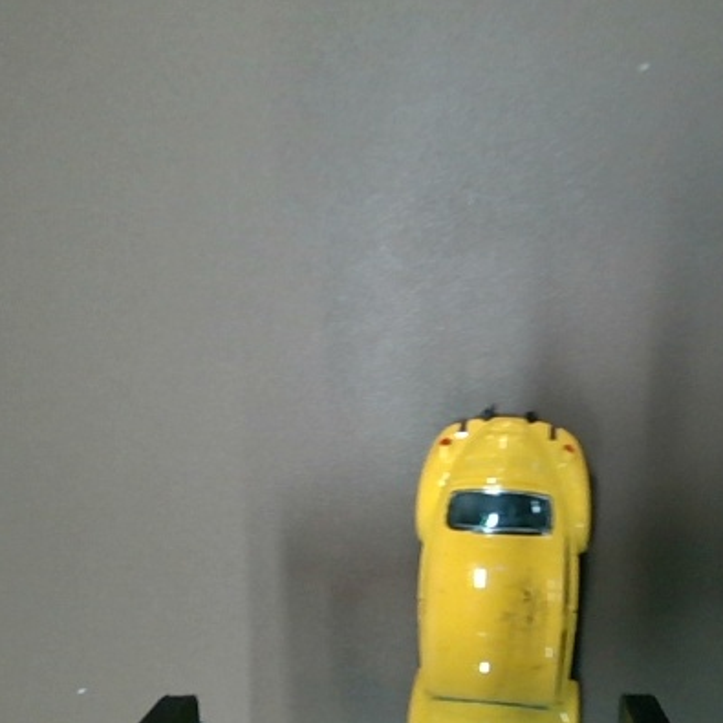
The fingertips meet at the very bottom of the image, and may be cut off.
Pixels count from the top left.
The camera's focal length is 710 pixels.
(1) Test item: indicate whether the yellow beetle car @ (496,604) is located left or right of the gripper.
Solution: right
